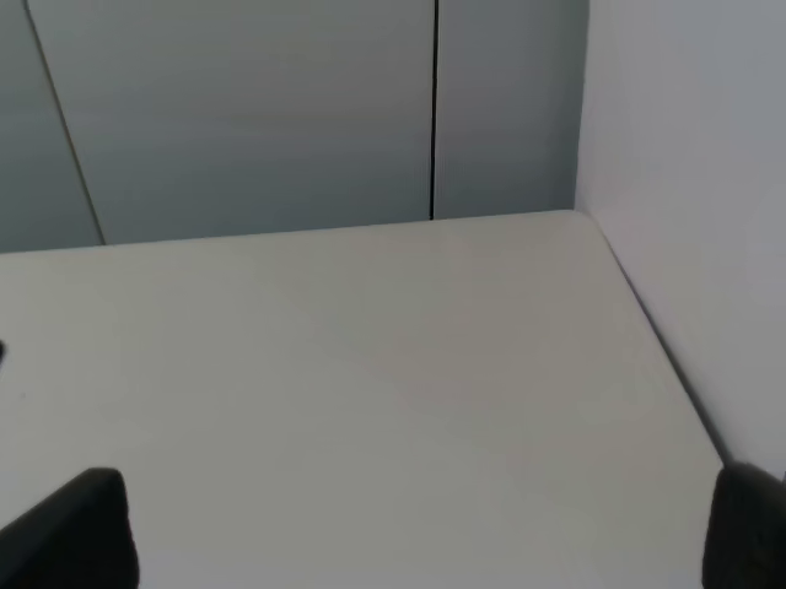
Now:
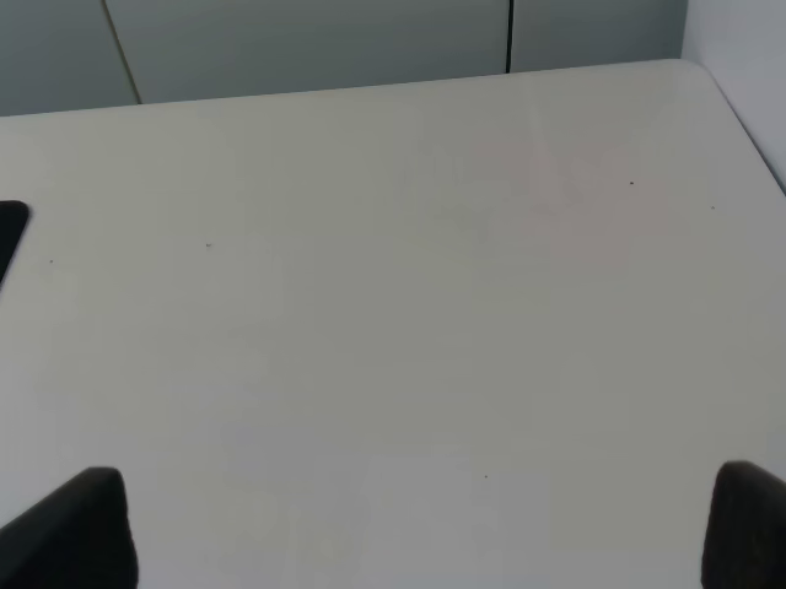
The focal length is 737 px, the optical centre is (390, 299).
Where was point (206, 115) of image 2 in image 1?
[168, 256]
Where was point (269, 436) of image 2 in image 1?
[222, 549]
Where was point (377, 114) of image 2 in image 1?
[319, 256]
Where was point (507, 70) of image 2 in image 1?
[431, 216]
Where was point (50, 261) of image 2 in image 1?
[26, 392]
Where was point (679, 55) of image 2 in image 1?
[572, 205]
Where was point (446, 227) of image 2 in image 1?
[377, 357]
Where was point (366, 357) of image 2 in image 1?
[308, 475]
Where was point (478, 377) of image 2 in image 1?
[403, 491]
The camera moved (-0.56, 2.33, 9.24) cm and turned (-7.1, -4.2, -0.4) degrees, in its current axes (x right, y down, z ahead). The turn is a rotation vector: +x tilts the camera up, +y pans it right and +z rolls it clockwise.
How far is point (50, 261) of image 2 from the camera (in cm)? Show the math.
Same point in image 1: (26, 392)
Lens distortion: small
Without the rotation = (26, 392) rotated by (7.1, 4.2, 0.4) degrees = (93, 296)
Disparity in x = 93 − 50 = 43 px
Pixels from centre = 93 − 390 = -297 px
Depth = (focal length × move right − pixels from centre × move ahead) / disparity = (737 × (-0.56) − (-297) × 9.24) / 43 = (-412.72 − (-2744.28)) / 43 = 2331.56 / 43 = 54.2 cm
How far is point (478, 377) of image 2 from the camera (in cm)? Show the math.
Same point in image 1: (403, 491)
Lens distortion: small
Without the rotation = (403, 491) rotated by (7.1, 4.2, 0.4) degrees = (455, 397)
Disparity in x = 455 − 478 = -23 px
Pixels from centre = 455 − 390 = 65 px
Depth = (focal length × move right − pixels from centre × move ahead) / disparity = (737 × (-0.56) − 65 × 9.24) / (-23) = (-412.72 − 600.6) / (-23) = -1013.32 / (-23) = 44.1 cm
